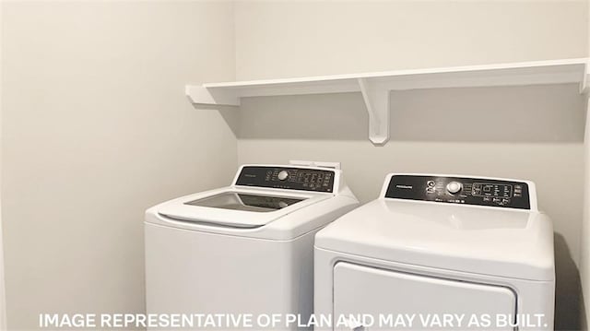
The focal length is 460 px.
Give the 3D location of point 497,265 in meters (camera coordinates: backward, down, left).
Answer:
(-1.06, 0.23, -0.47)

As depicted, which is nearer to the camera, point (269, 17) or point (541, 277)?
point (541, 277)

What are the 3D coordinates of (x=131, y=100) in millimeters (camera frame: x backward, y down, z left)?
(-1753, -249, 623)

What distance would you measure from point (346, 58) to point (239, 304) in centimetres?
118

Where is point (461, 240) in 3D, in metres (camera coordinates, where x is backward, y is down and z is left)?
(-1.18, 0.19, -0.43)

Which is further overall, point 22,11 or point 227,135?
point 227,135

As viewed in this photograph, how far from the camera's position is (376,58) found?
2.00m

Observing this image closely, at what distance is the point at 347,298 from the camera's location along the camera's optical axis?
49.3 inches

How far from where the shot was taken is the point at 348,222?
1369 mm

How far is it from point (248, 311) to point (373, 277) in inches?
17.0

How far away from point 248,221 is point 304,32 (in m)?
1.11

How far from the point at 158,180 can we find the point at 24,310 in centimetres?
66

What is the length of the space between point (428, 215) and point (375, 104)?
2.16 ft

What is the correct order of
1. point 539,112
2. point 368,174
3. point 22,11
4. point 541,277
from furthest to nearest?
point 368,174 → point 539,112 → point 22,11 → point 541,277

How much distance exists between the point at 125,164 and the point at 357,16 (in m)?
1.16

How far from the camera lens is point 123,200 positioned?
175 centimetres

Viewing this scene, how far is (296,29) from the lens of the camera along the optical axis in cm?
217

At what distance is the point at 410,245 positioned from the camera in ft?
3.82

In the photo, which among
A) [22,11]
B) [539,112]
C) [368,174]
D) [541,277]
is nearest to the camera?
[541,277]

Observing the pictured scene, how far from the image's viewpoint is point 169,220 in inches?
60.4

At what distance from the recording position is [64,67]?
1.51 meters

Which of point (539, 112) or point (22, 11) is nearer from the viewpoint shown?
point (22, 11)

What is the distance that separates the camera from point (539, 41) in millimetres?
1692
